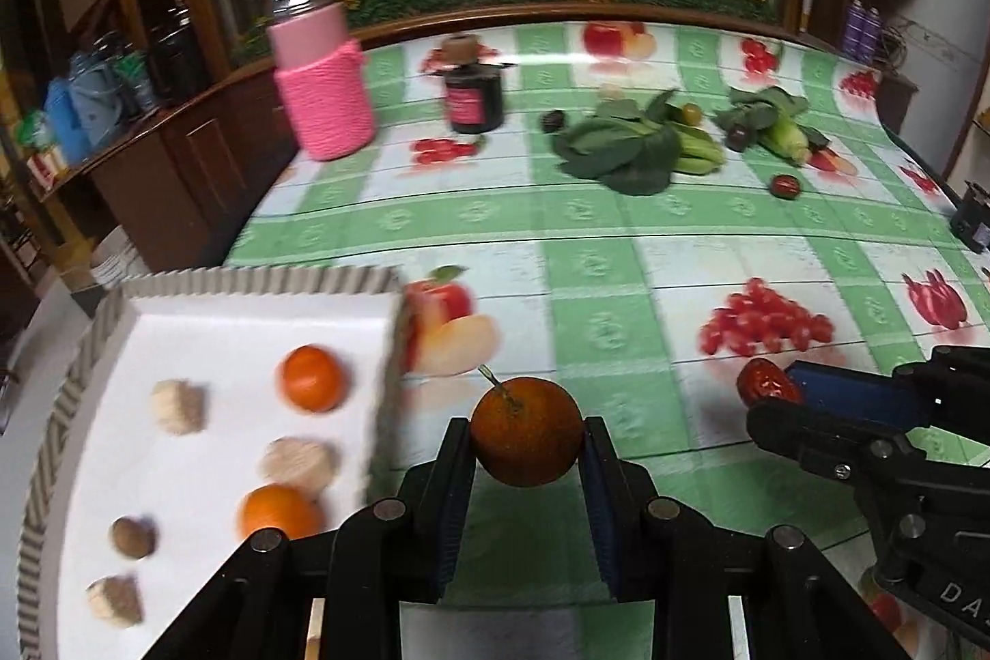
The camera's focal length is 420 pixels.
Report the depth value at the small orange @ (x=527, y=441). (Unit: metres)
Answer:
0.101m
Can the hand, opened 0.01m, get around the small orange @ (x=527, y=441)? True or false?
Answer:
false
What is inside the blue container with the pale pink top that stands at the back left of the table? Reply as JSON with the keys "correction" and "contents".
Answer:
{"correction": "The container with the pale pink top is bright pink, not blue", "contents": "not visible"}
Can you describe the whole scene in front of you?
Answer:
I see a table with a green and white cloth printed with fruit, and a black gripper is holding an orange fruit with a short green stem. To the left is a white tray with orange fruits and some small pale and brown pieces, while another gripper on the right holds a wrinkled red item. Leafy green vegetables, a dark jar and a pink container stand farther back.
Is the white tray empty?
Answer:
No, there are several items in it.
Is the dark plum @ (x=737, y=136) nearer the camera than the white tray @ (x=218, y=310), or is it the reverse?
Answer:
the white tray
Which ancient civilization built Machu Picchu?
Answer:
The Inca
